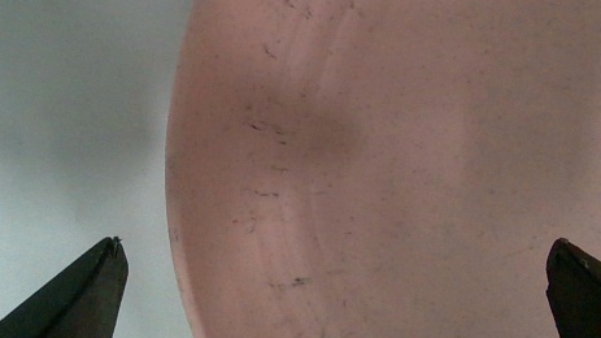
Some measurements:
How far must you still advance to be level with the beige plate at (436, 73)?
I'd say 4.2 cm.

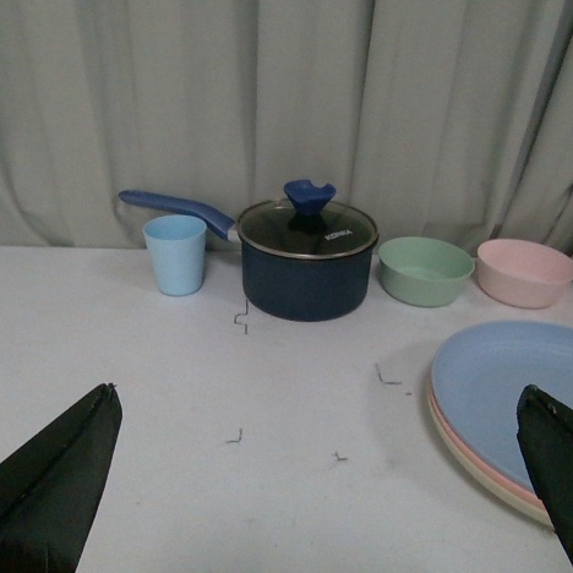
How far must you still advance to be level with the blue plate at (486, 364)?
I'd say 30.2 cm.

